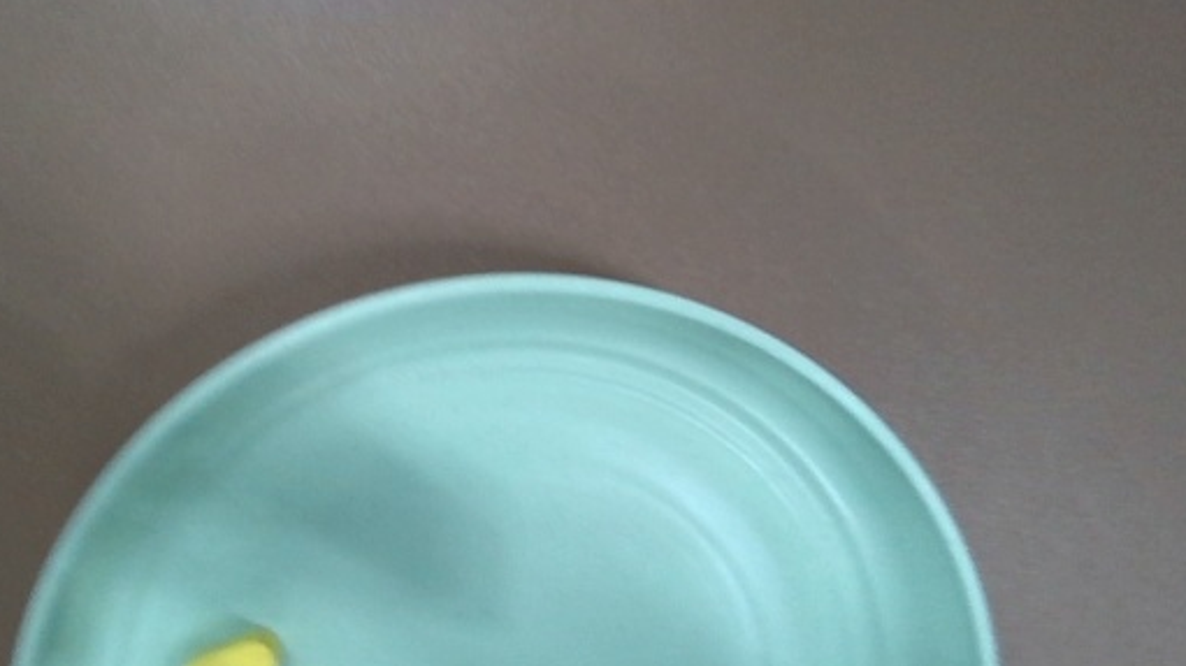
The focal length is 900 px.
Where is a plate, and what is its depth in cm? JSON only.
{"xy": [653, 455], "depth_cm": 19.2}
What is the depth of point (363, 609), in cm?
19.4
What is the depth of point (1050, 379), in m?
0.202
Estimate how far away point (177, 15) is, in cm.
18.0
